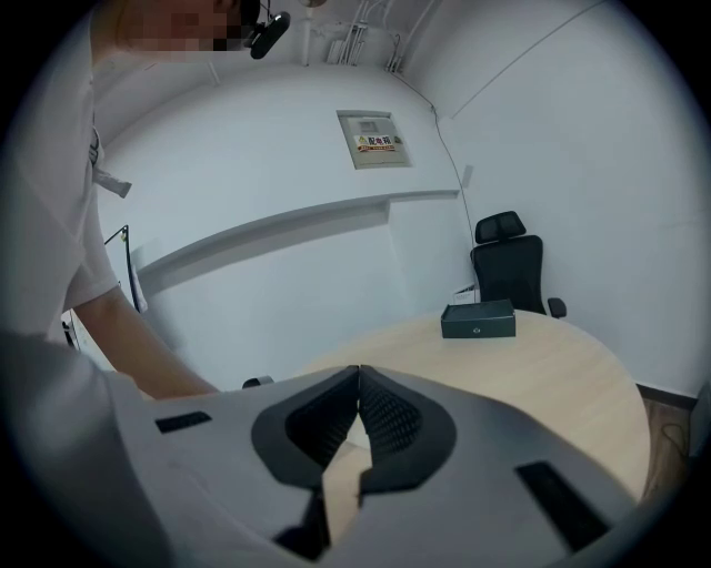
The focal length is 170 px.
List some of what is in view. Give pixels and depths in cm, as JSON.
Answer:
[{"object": "small sign", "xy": [372, 142], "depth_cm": 99.9}, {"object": "black office chair", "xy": [508, 261], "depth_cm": 90.5}]

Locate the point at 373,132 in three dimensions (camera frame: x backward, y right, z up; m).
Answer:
(-1.001, 0.113, 1.134)

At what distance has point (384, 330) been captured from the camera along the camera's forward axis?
785mm

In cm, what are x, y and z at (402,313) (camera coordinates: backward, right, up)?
(-118.9, 32.0, -21.4)

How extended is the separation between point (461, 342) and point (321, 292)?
806 millimetres

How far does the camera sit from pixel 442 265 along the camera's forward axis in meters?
1.156

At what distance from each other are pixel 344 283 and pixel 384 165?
34.10 inches

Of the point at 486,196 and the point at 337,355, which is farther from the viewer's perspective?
the point at 486,196

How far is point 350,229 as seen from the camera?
108.0 centimetres

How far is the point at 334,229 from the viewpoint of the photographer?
1053 mm

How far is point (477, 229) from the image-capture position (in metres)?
1.018

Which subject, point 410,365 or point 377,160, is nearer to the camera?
point 410,365

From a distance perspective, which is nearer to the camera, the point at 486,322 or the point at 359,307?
the point at 486,322

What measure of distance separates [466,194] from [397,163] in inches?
24.57

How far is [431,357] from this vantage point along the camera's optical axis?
464mm

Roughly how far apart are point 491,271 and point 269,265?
148.3 centimetres

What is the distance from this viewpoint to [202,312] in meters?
0.840

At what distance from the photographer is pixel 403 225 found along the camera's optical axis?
42.27 inches
